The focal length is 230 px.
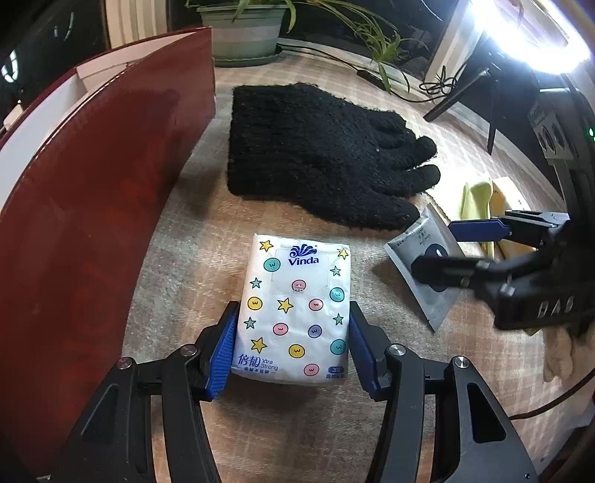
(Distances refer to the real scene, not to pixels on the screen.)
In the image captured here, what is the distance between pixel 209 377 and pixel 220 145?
0.18 metres

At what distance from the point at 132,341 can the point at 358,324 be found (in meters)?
0.13

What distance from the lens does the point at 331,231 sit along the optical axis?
0.16 meters

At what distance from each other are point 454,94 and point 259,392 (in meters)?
0.44

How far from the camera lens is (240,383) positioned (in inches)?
4.24

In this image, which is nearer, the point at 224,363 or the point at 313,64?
the point at 224,363

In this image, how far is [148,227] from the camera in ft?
0.43

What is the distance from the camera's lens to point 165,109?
0.11 meters

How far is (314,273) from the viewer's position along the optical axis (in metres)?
0.11

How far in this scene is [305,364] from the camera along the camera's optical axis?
92 millimetres

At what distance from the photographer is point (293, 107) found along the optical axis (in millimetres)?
134

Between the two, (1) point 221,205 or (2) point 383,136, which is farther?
(2) point 383,136

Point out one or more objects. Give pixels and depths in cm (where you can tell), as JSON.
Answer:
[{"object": "black knit glove", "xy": [319, 152], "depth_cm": 14.1}, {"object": "potted plant", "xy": [245, 29]}, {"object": "dark red box", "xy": [93, 207]}, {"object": "bright lamp", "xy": [527, 33]}, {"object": "white Vinda tissue pack", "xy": [295, 308], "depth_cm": 10.3}]

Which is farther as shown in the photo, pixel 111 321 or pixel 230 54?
pixel 230 54

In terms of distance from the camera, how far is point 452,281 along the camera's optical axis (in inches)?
4.10

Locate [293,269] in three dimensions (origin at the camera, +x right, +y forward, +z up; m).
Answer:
(0.000, 0.111, -0.011)

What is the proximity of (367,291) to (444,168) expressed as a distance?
0.20 meters

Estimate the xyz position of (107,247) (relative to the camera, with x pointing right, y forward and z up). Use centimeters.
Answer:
(-9.5, 8.9, 0.0)
